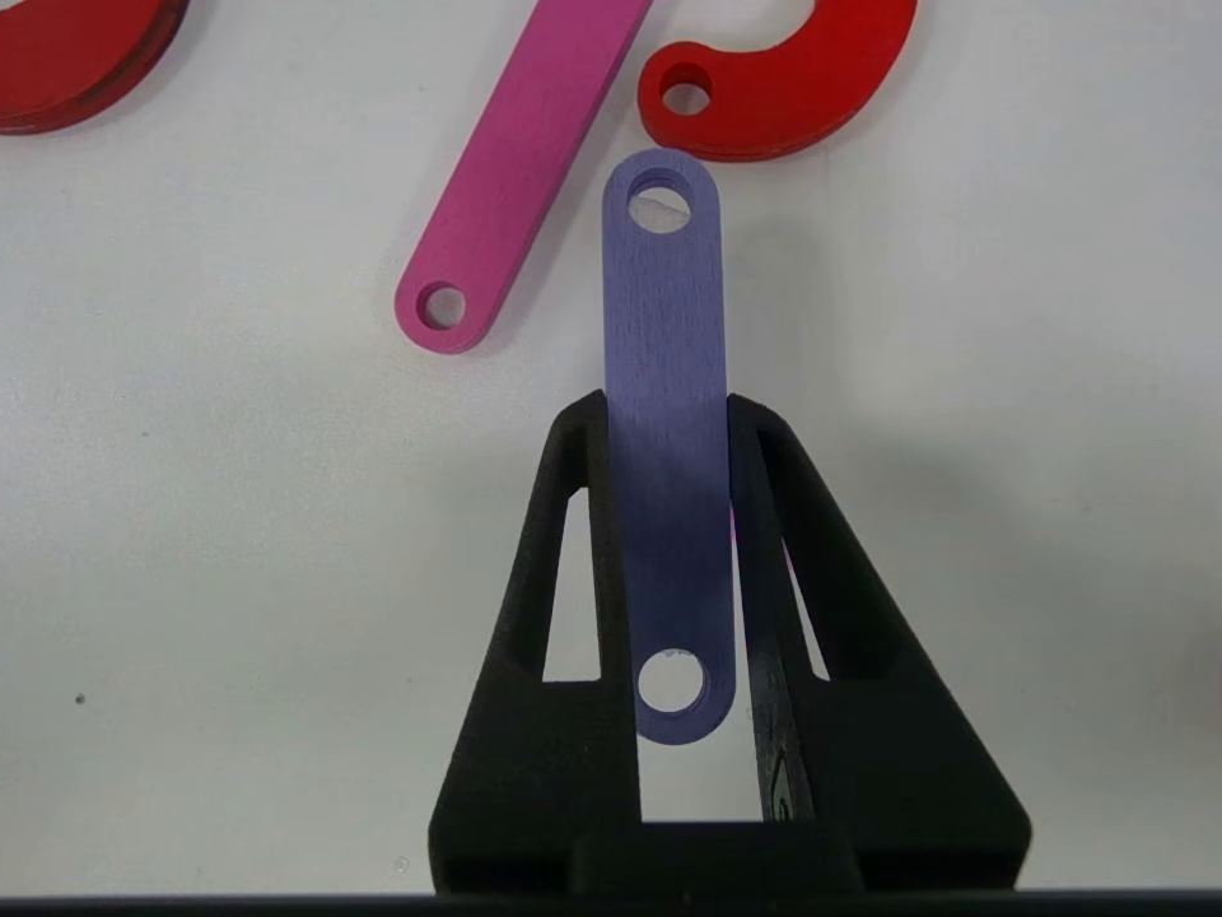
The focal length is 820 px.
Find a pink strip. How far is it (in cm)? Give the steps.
Pixel: (525, 166)
Edge pixels: (469, 140), (560, 185)
Apparent size = √((560 − 469)² + (185 − 140)²) = 102 px
Real size ≈ 1.9 cm
Depth = focal length × real size / apparent size = 820 × 1.9 / 102 = 15.3 cm
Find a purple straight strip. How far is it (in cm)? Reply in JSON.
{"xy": [663, 319], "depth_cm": 12.0}
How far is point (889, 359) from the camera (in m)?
0.163
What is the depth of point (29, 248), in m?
0.158
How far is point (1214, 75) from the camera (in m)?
0.166
